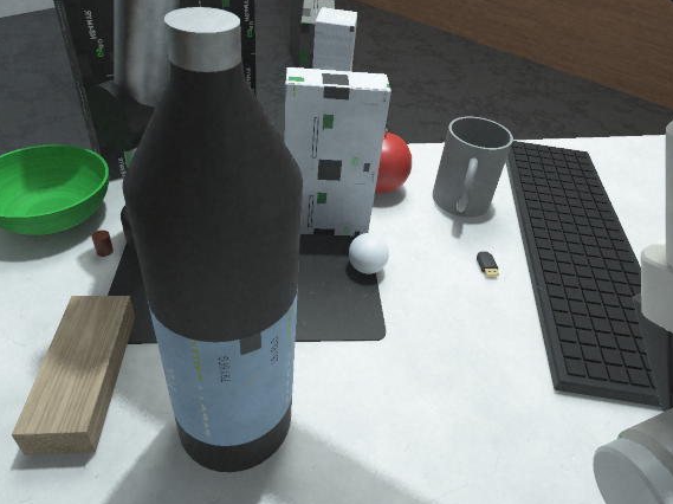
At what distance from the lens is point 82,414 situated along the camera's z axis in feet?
1.237

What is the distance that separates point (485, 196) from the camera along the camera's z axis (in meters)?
0.621

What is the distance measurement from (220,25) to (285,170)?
0.233ft

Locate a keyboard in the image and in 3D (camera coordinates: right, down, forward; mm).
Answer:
[580, 275], at (266, 25, 550)

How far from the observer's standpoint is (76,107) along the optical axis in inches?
84.65

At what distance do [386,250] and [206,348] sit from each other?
0.275 meters

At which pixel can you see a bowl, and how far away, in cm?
(39, 188), 59.3 cm

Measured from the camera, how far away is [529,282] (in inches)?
22.04

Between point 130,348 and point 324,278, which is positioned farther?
point 324,278

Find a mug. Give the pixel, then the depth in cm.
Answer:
[472,162], 56.9 cm

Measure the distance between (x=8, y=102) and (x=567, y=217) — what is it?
2.297 metres

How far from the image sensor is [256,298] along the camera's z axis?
0.268m

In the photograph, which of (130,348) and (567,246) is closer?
(130,348)

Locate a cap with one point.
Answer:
[102,243]

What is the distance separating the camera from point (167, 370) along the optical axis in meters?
0.325

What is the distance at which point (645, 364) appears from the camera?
18.40 inches

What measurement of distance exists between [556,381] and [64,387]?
1.324 ft

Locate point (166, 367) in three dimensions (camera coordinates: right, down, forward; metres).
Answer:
(-0.105, 0.071, 0.324)

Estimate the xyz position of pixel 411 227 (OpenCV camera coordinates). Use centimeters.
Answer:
(9.0, -3.0, 61.2)

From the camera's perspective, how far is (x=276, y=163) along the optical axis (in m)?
0.240
